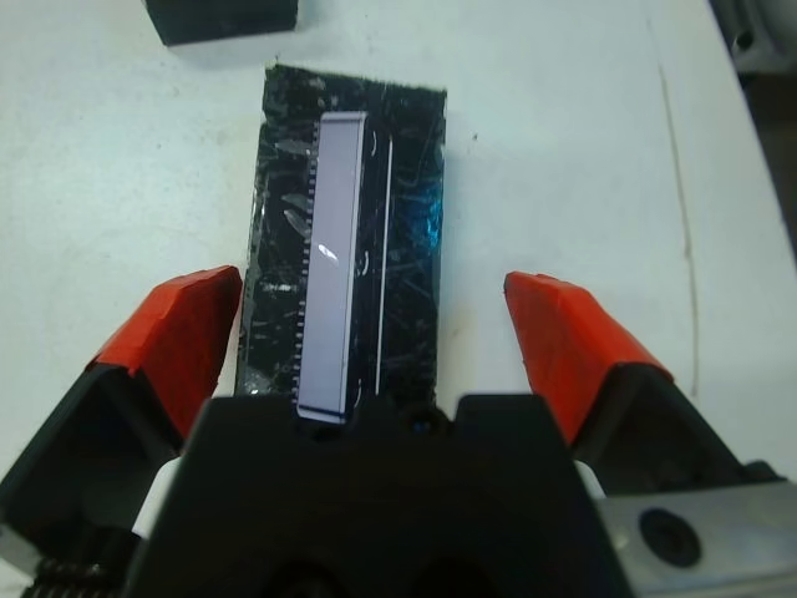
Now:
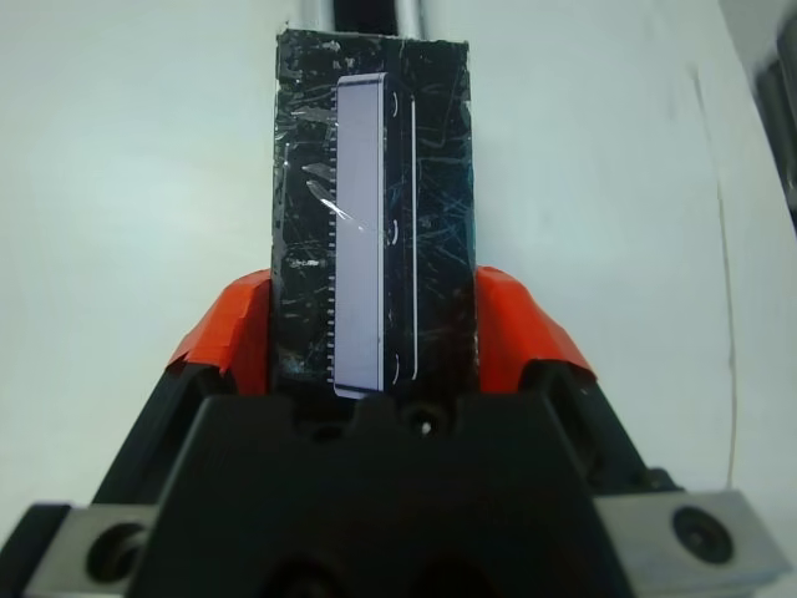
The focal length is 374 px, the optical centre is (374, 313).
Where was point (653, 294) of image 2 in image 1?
[601, 198]
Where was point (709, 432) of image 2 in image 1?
[672, 336]
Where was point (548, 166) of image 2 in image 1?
[465, 63]
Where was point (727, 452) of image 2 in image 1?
[693, 352]
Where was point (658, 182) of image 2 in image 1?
[594, 60]
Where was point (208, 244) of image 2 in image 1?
[63, 256]
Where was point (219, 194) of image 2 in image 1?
[58, 187]
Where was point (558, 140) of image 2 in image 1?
[472, 26]
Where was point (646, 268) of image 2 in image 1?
[592, 169]
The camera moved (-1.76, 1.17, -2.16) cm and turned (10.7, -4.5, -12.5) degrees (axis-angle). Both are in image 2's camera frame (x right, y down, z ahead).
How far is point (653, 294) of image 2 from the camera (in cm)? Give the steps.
In image 1: (601, 198)
Lens distortion: small
Without the rotation = (601, 198) rotated by (-10.7, 4.5, 12.5) degrees = (649, 322)
Shift in y = 322 - 294 = 28 px
Pixels from centre = 322 - 313 = 9 px
Depth = (focal length * move down - pixels from centre * move ahead) / shift = (374 * 1.17 - 9 * (-2.16)) / 28 = (437.58 - (-19.44)) / 28 = 457.02 / 28 = 16.3 cm
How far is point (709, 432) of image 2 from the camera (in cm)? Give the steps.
In image 1: (672, 336)
Lens distortion: small
Without the rotation = (672, 336) rotated by (-10.7, 4.5, 12.5) degrees = (718, 488)
Shift in y = 488 - 432 = 56 px
Pixels from centre = 488 - 313 = 175 px
Depth = (focal length * move down - pixels from centre * move ahead) / shift = (374 * 1.17 - 175 * (-2.16)) / 56 = (437.58 - (-378)) / 56 = 815.58 / 56 = 14.6 cm
